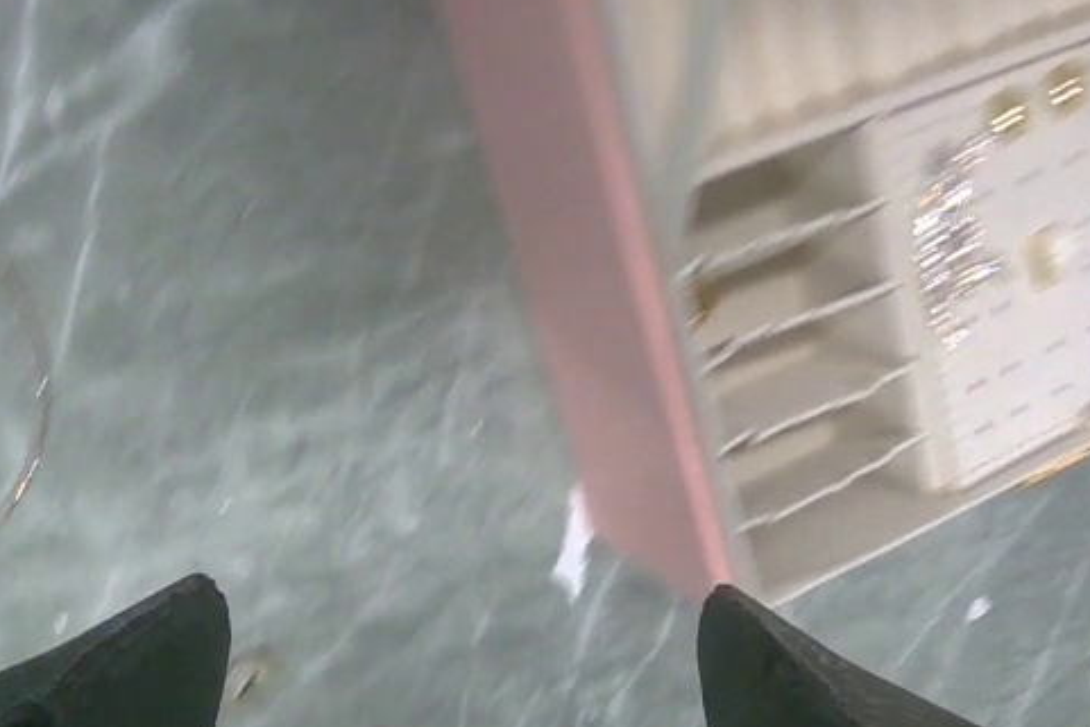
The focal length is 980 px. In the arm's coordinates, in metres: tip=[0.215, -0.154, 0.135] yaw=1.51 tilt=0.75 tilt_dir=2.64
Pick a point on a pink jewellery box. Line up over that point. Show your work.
Pink jewellery box: pixel (932, 175)
Spot straight below the gripper: (302, 439)
Error right in the picture ≈ 0.136 m
Error up in the picture ≈ 0.069 m
Picture right, in the arm's axes = (cos(yaw), sin(yaw)) = (cos(1.51), sin(1.51)) = (0.061, 0.998)
Picture up, in the arm's axes = (-sin(yaw), cos(yaw)) = (-0.998, 0.061)
Move = error right × picture right + error up × picture up = 0.136 × (0.061, 0.998) + 0.069 × (-0.998, 0.061) = (-0.061, 0.140) m
Target = tip + move = (0.215, -0.154) + (-0.061, 0.140) = (0.154, -0.014) m
Length of the move = √((-0.061)² + 0.140²) = 0.153 m
Lined up before moving (within 0.02 m)? 0.153 ≥ 0.02, so no
